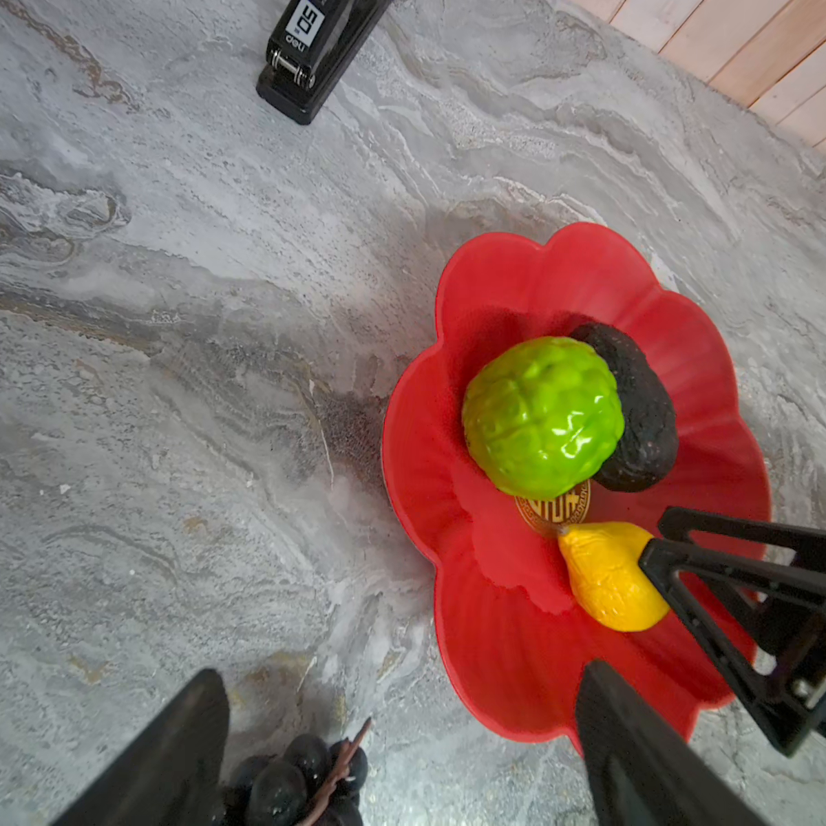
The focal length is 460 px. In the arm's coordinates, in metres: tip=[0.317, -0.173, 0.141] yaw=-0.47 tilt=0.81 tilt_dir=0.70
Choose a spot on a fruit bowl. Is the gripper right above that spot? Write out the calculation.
Fruit bowl: at (518, 638)
Spot straight below the gripper: (290, 619)
Error right in the picture ≈ 0.106 m
Error up in the picture ≈ -0.011 m
Picture right, in the arm's axes = (cos(yaw), sin(yaw)) = (cos(-0.47), sin(-0.47)) = (0.892, -0.453)
Picture up, in the arm's axes = (-sin(yaw), cos(yaw)) = (0.453, 0.892)
Move = error right × picture right + error up × picture up = 0.106 × (0.892, -0.453) + (-0.011) × (0.453, 0.892) = (0.090, -0.058) m
Goal = tip + move = (0.317, -0.173) + (0.090, -0.058) = (0.407, -0.231) m
Distance to move = √(0.090² + (-0.058)²) = 0.107 m
Lined up (within 0.02 m)? 0.107 ≥ 0.02, so no
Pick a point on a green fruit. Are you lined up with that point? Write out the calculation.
Green fruit: at (541, 408)
Spot straight below the gripper: (290, 619)
Error right in the picture ≈ 0.093 m
Error up in the picture ≈ 0.084 m
Picture right, in the arm's axes = (cos(yaw), sin(yaw)) = (cos(-0.47), sin(-0.47)) = (0.892, -0.453)
Picture up, in the arm's axes = (-sin(yaw), cos(yaw)) = (0.453, 0.892)
Move = error right × picture right + error up × picture up = 0.093 × (0.892, -0.453) + 0.084 × (0.453, 0.892) = (0.121, 0.033) m
Goal = tip + move = (0.317, -0.173) + (0.121, 0.033) = (0.438, -0.140) m
Distance to move = √(0.121² + 0.033²) = 0.125 m
Lined up (within 0.02 m)? 0.125 ≥ 0.02, so no
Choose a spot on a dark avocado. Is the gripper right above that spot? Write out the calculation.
Dark avocado: at (642, 460)
Spot straight below the gripper: (290, 619)
Error right in the picture ≈ 0.169 m
Error up in the picture ≈ 0.070 m
Picture right, in the arm's axes = (cos(yaw), sin(yaw)) = (cos(-0.47), sin(-0.47)) = (0.892, -0.453)
Picture up, in the arm's axes = (-sin(yaw), cos(yaw)) = (0.453, 0.892)
Move = error right × picture right + error up × picture up = 0.169 × (0.892, -0.453) + 0.070 × (0.453, 0.892) = (0.182, -0.014) m
Goal = tip + move = (0.317, -0.173) + (0.182, -0.014) = (0.499, -0.187) m
Distance to move = √(0.182² + (-0.014)²) = 0.183 m
Lined up (within 0.02 m)? 0.183 ≥ 0.02, so no
